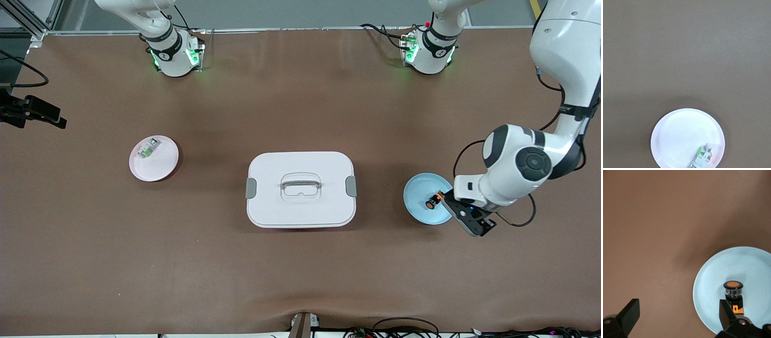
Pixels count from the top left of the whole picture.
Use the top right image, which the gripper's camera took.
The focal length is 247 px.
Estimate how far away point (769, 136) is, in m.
0.621
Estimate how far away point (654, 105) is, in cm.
61.2
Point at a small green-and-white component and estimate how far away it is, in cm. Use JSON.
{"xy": [701, 158], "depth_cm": 60.3}
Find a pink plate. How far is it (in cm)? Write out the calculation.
Position in the image: (677, 131)
Edges: (650, 143), (724, 143)
Apparent size = 724 - 650 = 74 px
True size ≈ 18.6 cm
Distance from the camera = focal length × true size / apparent size = 247 × 18.6 / 74 = 62.1 cm
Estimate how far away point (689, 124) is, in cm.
61.4
